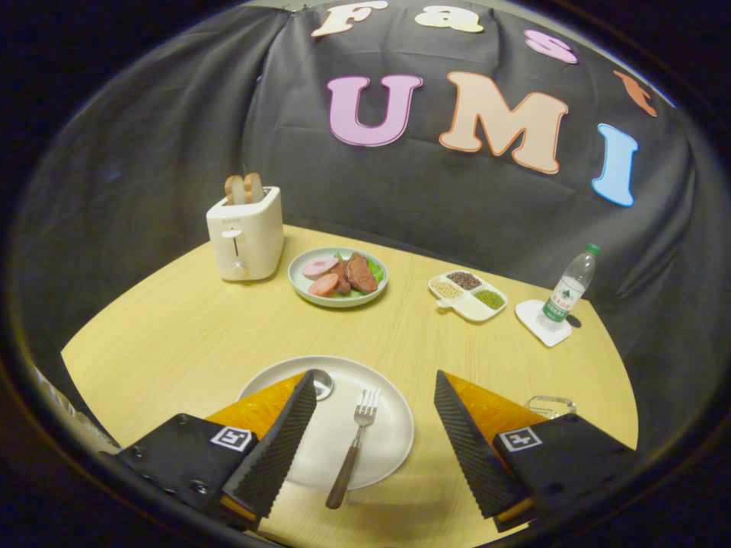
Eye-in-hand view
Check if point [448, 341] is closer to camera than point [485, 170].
yes
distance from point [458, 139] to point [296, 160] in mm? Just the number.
542
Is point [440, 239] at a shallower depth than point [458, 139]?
no
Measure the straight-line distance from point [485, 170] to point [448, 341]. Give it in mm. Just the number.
551
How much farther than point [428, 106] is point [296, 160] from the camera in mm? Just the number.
229
